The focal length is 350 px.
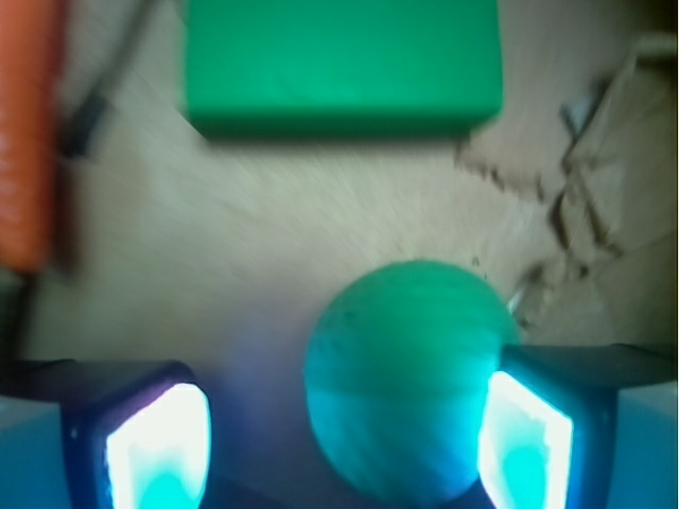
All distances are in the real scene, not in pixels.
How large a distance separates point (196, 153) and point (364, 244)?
0.137 ft

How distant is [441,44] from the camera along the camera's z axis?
0.210 feet

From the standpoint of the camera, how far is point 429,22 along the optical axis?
0.064 metres

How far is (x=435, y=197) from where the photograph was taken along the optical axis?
0.250 ft

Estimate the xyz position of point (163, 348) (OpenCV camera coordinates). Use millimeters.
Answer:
(-34, 19, 74)

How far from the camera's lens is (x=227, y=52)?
0.207 feet

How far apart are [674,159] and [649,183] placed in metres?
0.011

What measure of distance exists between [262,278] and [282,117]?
0.033 meters

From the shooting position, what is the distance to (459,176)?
7.6 centimetres

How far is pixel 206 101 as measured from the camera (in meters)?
0.063

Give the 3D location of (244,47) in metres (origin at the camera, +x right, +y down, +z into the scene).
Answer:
(-0.015, -0.039, 0.063)

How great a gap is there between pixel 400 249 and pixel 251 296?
0.110 ft

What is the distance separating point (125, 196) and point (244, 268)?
31 mm

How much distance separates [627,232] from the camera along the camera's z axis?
76mm

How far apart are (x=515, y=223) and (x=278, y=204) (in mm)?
52

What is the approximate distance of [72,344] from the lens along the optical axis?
0.243ft

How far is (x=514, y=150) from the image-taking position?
77mm

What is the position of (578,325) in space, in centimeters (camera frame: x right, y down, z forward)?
(5.7, 1.5, 7.5)
